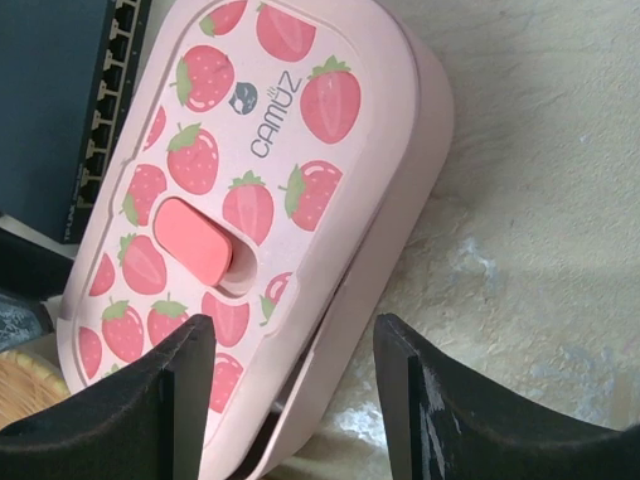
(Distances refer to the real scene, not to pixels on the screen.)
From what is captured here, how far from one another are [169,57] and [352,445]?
0.16m

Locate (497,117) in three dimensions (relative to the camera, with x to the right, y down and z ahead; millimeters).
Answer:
(60, -42, 189)

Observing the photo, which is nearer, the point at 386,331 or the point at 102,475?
the point at 102,475

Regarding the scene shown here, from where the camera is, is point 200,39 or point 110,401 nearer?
point 110,401

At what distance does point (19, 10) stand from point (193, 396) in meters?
0.26

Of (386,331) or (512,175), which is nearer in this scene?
(386,331)

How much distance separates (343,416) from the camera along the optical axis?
221mm

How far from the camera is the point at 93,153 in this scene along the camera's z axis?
27.0cm

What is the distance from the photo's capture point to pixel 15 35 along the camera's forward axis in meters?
0.28

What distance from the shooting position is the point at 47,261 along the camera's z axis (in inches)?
9.57

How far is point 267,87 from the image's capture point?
0.17m

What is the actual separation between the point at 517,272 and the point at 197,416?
0.390 ft

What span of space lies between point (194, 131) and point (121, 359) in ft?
0.30

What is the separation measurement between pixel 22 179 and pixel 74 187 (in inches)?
1.67

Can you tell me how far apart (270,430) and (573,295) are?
11.2 cm

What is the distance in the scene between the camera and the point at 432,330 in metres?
0.20

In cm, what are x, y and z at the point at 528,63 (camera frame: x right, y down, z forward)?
(6.9, -5.9, 18.4)

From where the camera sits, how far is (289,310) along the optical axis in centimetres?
17.1

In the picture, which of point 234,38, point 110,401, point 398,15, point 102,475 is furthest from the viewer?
point 398,15

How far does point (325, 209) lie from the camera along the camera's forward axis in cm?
16.2

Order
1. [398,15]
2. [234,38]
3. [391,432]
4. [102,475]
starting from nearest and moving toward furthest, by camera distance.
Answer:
1. [102,475]
2. [391,432]
3. [234,38]
4. [398,15]

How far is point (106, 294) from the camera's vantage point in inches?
8.31

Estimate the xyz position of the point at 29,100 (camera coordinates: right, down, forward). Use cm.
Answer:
(-15.2, -7.3, 27.9)
